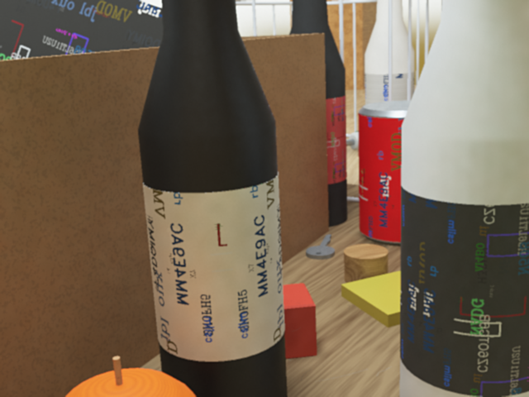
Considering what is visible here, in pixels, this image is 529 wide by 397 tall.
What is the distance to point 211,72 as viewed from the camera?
256 millimetres

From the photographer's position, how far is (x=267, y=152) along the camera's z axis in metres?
0.27

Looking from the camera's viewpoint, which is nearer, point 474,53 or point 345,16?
point 474,53

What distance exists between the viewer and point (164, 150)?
260mm

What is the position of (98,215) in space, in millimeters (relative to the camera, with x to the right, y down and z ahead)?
(-81, 8, 318)

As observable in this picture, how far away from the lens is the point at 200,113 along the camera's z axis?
25.5cm

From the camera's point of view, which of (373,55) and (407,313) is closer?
(407,313)

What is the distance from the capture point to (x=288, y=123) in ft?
1.60

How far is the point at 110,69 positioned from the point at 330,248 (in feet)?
0.86

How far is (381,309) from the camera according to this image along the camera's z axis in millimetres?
394

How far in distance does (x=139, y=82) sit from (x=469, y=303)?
19.8 centimetres

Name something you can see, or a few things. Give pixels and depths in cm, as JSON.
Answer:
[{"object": "key", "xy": [321, 250], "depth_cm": 51.6}]

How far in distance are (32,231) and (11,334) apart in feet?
0.15

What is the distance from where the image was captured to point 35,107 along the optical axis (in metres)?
0.28

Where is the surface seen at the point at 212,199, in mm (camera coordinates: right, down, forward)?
(-21, 1, 261)

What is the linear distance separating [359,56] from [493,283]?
1538 mm

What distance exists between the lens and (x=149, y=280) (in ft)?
1.17

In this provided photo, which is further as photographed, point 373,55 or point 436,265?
point 373,55
